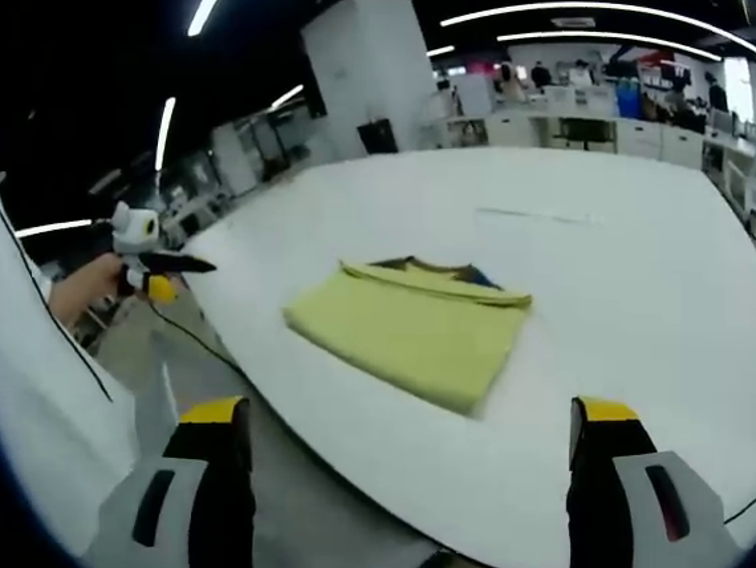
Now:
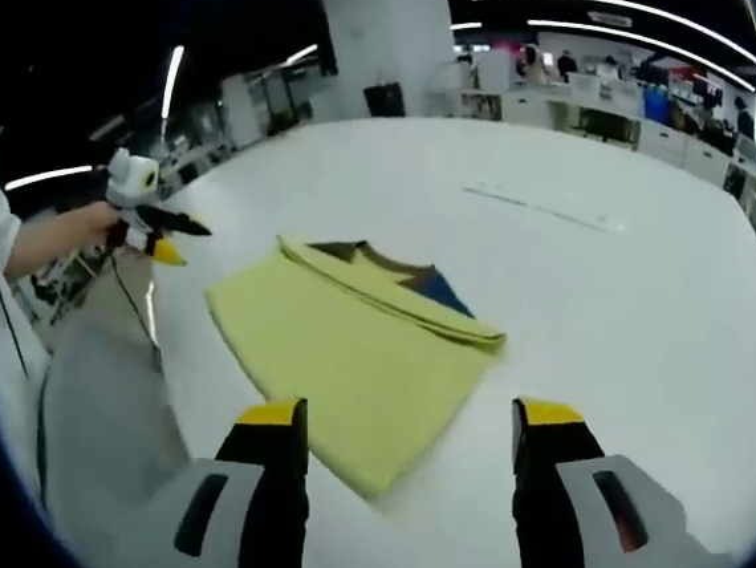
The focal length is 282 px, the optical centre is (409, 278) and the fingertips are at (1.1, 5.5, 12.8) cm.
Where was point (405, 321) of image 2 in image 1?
[462, 301]
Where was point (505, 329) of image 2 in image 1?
[530, 293]
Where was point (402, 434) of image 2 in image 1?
[476, 369]
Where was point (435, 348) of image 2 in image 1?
[486, 313]
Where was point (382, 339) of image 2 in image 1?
[448, 314]
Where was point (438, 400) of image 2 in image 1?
[496, 343]
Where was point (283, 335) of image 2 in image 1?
[368, 326]
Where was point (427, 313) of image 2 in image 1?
[477, 293]
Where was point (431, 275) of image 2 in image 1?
[471, 270]
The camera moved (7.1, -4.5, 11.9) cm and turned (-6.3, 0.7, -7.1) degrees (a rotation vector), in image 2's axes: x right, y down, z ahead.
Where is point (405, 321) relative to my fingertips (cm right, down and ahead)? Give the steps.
In image 1: (462, 301)
Lens distortion: small
Without the rotation = (462, 301) rotated by (6.3, -0.7, 7.1) degrees = (457, 276)
Parallax in x = 457 - 405 = 52 px
Pixels from centre = 457 - 409 = 48 px
Depth = (focal length · move right - pixels from centre · move ahead) / parallax = (282 · 7.1 - 48 · 11.9) / 52 = (2002.2 - 571.2) / 52 = 1431 / 52 = 27.5 cm
Right of the camera = (x - centre x) · depth / focal length = (405 - 409) · 27.5 / 282 = -0.4 cm
Down from the camera = (y - centre y) · depth / focal length = (321 - 278) · 27.5 / 282 = 4.2 cm
Offset = (right, down, depth) - fingertips = (-0.4, 4.2, 27.5) - (1.1, 5.5, 12.8) = (-1.5, -1.3, 14.7) cm
Is that point where the fingertips would close? no
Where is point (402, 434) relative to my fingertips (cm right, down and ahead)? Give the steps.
In image 1: (476, 369)
Lens distortion: too large to triangulate
Depth ≈ 19.6 cm
Right of the camera ≈ -0.5 cm
Down from the camera ≈ 12.2 cm
Offset = (right, down, depth) - fingertips = (-0.5, 12.2, 19.6) - (1.1, 5.5, 12.8) = (-1.6, 6.7, 6.8) cm
Is that point where the fingertips would close? no
